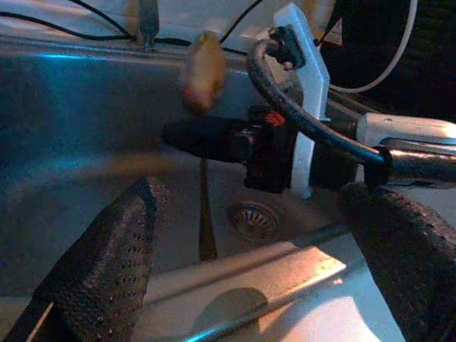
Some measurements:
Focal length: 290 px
The faucet at (149, 23), as compared with the sink drain at (252, 220), is found further to the left in the image.
Along the image's vertical axis, the faucet at (149, 23) is displaced from the sink drain at (252, 220) in this direction: up.
